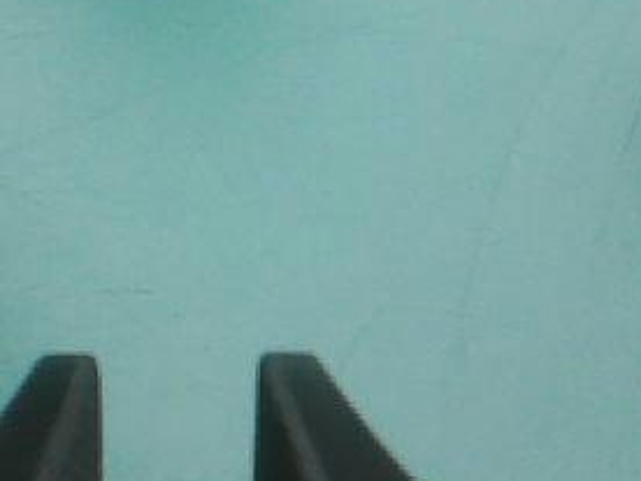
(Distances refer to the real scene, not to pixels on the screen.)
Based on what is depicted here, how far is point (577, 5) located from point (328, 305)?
127 mm

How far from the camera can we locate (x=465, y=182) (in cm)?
35.1

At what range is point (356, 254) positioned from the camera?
341mm

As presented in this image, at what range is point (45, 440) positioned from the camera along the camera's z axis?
9.5 centimetres

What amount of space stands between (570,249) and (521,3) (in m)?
0.08

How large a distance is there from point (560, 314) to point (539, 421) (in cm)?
3.1

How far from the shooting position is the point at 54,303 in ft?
1.06

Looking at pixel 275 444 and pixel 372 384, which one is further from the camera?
pixel 372 384

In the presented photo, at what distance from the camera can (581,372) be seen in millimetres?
339

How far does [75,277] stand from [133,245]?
1.9 centimetres

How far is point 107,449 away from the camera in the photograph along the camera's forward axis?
1.028ft

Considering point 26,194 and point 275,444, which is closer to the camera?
point 275,444

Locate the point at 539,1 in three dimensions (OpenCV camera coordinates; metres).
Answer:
(0.069, -0.076, 0.371)

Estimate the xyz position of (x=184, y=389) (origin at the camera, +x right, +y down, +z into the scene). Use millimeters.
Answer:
(-38, 41, 322)

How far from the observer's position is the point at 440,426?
1.077ft

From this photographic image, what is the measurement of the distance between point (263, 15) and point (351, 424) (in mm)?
275

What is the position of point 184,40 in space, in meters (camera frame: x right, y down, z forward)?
(-0.043, -0.063, 0.357)

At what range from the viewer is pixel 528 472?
32.8 cm

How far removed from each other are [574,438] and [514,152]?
0.274 feet

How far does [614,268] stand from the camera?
1.145 ft
